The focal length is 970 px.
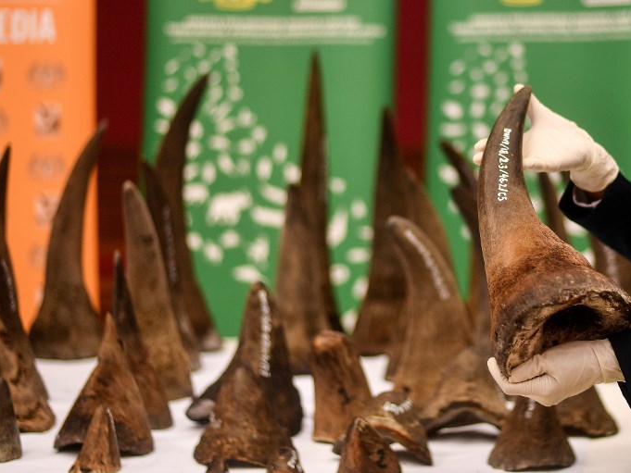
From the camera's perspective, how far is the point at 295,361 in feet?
8.73

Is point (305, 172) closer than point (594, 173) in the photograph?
No

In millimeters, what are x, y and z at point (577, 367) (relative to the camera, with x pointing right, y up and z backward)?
(426, -212, -1576)

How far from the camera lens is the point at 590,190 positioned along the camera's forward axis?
2154 millimetres

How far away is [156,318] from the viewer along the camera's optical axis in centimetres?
244

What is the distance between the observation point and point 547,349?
5.19 feet

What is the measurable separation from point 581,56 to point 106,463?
2.31m

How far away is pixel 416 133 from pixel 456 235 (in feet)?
2.10

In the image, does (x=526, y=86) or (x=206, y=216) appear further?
(x=206, y=216)

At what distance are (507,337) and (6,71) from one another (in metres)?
2.52

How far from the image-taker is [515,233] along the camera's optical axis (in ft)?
4.88

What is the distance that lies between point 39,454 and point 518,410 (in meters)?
0.97

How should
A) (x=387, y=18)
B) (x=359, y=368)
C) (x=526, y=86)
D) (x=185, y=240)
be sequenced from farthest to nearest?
1. (x=387, y=18)
2. (x=185, y=240)
3. (x=359, y=368)
4. (x=526, y=86)

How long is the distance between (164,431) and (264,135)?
5.69ft

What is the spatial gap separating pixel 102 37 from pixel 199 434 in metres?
2.28

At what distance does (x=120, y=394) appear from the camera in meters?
1.96

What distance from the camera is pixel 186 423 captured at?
88.3 inches

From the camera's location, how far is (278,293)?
2.71 meters

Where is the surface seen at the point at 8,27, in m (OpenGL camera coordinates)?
(-1.08, 0.74, -3.40)

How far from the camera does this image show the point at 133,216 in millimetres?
2425

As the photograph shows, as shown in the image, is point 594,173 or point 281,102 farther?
point 281,102

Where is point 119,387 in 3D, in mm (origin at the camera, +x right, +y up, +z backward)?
(-399, -306, -1960)

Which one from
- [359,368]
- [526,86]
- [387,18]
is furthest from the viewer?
[387,18]
